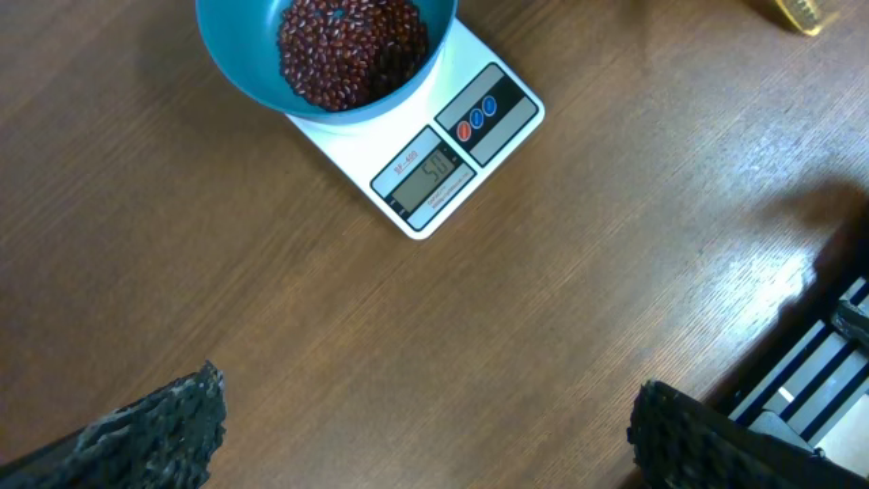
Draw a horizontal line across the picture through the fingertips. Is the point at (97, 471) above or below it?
below

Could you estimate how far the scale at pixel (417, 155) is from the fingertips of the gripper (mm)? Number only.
276

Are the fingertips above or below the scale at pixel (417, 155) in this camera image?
below

